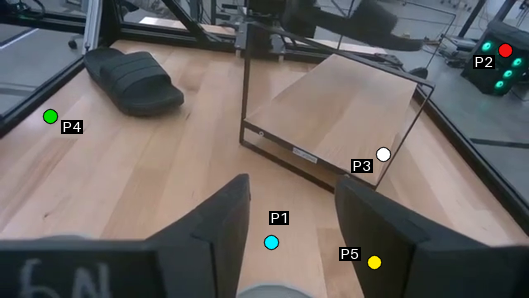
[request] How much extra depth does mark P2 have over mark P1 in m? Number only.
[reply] 2.329
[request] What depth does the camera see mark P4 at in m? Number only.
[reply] 0.412
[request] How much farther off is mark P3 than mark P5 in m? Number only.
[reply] 0.287
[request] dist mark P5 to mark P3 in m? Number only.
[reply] 0.317
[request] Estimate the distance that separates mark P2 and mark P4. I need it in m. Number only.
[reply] 3.643
